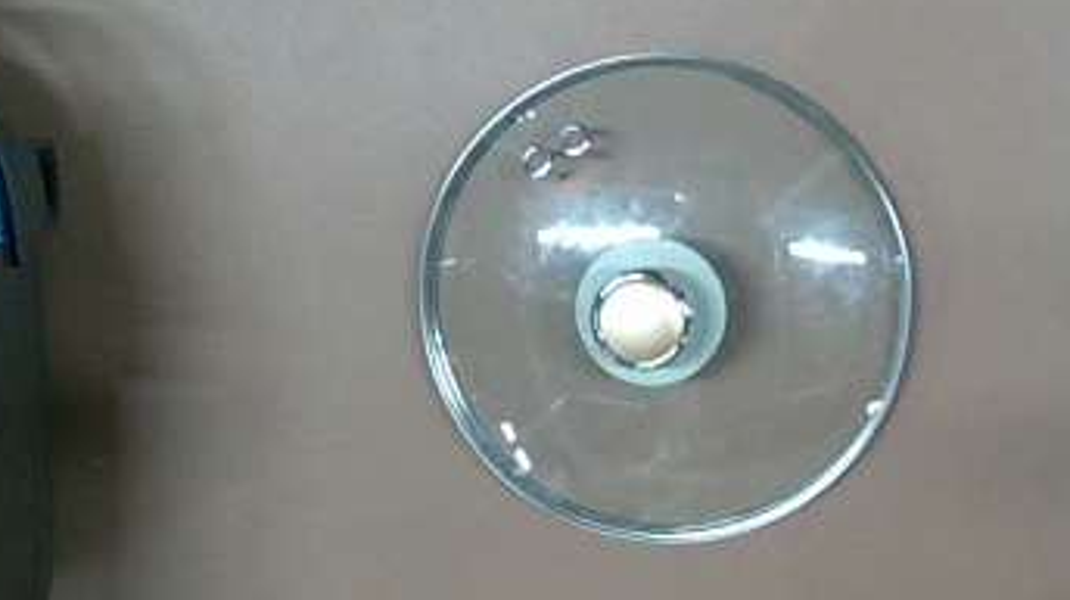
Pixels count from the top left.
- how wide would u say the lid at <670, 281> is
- 240 mm
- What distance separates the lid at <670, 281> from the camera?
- Roughly 547 mm from the viewpoint.
